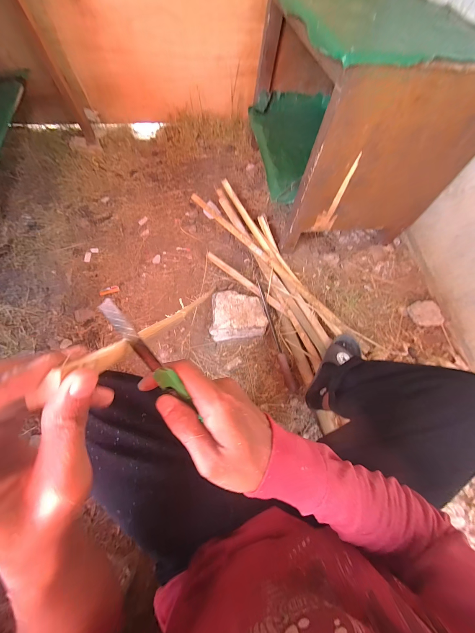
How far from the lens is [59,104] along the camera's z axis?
1.339 m

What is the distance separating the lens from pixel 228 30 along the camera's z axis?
3.879 feet

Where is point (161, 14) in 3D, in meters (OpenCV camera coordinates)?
(-0.359, -1.425, 1.166)

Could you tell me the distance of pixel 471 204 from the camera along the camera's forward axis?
0.860 m

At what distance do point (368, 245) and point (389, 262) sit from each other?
5.09 inches

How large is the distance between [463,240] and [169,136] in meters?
1.511

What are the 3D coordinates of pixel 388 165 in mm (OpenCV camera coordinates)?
(476, -476, 780)

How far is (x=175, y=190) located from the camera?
1253mm

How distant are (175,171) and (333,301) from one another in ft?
3.452

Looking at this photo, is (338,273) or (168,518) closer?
(168,518)

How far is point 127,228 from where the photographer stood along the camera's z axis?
3.764ft

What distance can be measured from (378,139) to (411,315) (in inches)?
24.49

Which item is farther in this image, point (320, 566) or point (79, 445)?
point (320, 566)

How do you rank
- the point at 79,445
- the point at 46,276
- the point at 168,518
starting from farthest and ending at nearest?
1. the point at 46,276
2. the point at 168,518
3. the point at 79,445

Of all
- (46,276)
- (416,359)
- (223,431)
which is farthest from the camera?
(46,276)

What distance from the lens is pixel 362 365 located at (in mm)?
586

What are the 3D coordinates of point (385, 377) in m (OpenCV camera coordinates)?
(0.291, 0.120, 0.485)

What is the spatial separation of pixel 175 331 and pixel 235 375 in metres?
0.281

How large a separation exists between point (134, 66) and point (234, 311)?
150.8cm

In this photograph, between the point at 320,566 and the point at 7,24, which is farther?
the point at 7,24

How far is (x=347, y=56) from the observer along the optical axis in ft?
1.681

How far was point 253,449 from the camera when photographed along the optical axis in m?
0.188

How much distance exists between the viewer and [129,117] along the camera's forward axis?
1.525m
